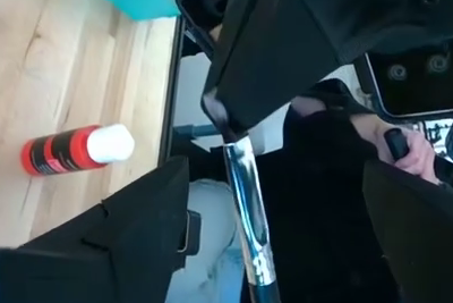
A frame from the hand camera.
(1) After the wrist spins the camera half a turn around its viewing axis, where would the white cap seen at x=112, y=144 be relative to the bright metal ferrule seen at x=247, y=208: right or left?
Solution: right
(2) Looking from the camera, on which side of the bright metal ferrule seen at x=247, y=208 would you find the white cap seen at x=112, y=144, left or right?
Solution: left
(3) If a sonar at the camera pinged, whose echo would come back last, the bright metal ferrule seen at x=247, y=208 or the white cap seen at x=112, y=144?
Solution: the white cap
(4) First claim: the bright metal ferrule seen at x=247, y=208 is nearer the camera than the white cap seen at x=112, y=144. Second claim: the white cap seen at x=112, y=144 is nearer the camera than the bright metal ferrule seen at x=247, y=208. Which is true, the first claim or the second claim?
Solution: the first claim
